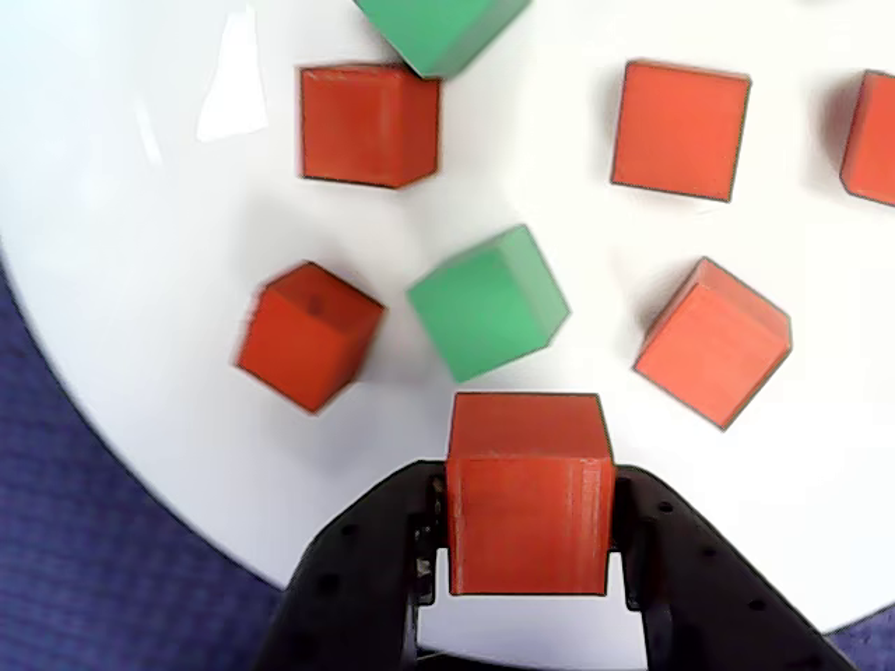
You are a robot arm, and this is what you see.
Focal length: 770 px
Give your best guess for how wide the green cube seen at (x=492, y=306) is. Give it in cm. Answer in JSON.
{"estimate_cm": 2.8}

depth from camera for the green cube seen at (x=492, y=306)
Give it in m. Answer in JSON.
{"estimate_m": 0.147}

